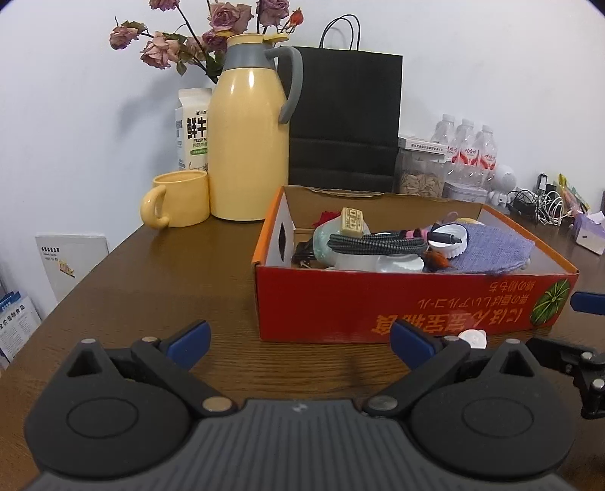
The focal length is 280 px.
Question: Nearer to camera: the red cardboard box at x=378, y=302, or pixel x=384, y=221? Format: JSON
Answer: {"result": "red cardboard box at x=378, y=302"}

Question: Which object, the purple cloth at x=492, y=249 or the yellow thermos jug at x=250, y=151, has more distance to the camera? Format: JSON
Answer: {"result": "yellow thermos jug"}

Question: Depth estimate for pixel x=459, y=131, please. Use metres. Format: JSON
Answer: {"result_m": 0.598}

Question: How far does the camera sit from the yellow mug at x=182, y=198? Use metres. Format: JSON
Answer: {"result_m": 0.410}

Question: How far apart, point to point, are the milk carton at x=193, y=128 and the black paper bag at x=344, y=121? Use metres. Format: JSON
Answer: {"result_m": 0.295}

